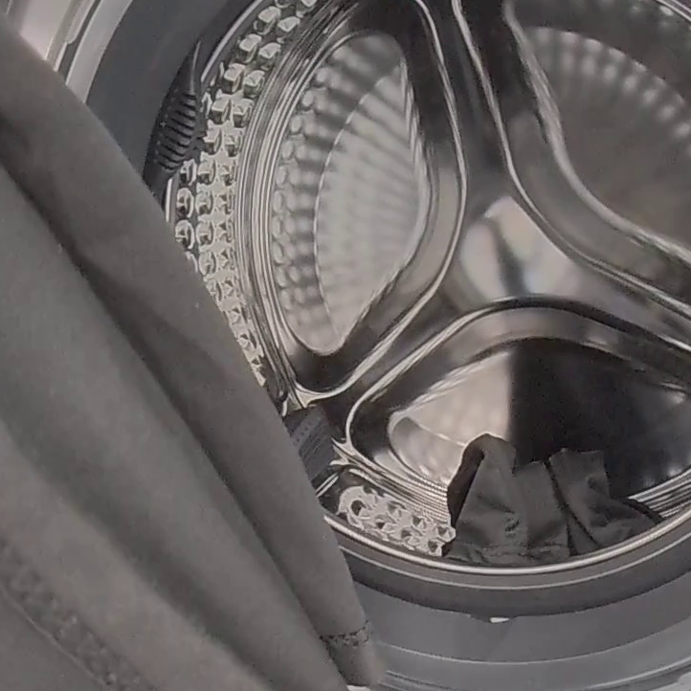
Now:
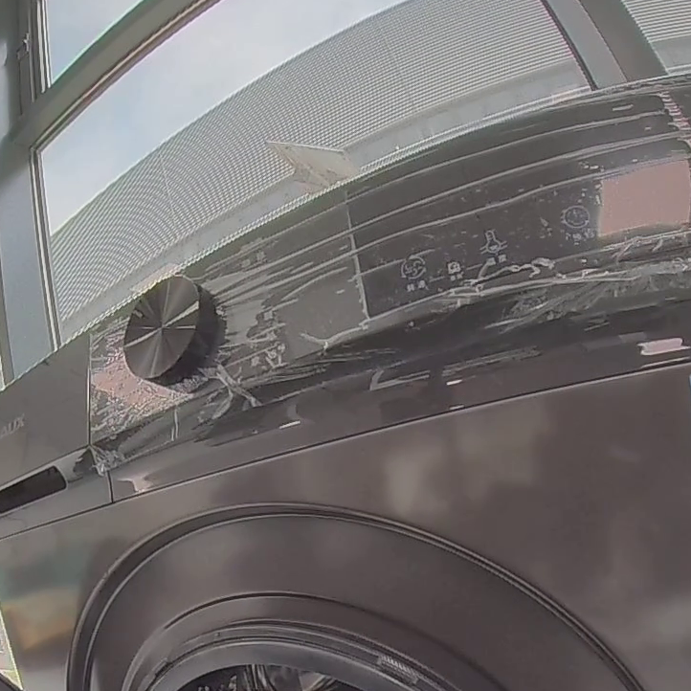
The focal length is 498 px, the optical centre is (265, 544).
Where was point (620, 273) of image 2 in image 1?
out of view
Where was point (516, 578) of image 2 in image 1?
out of view
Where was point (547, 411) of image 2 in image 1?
out of view
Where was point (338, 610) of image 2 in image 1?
out of view
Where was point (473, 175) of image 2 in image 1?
out of view
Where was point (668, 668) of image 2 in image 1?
out of view
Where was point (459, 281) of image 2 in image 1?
out of view
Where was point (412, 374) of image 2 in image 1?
out of view
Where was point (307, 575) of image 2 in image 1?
out of view
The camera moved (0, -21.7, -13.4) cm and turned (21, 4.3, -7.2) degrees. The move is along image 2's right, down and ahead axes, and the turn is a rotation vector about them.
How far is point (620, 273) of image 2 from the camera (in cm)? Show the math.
In image 1: out of view, so can't triangulate
Depth by eye ≈ 14.1 cm
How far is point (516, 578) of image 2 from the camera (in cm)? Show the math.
In image 1: out of view, so can't triangulate
Depth by eye ≈ 19.3 cm
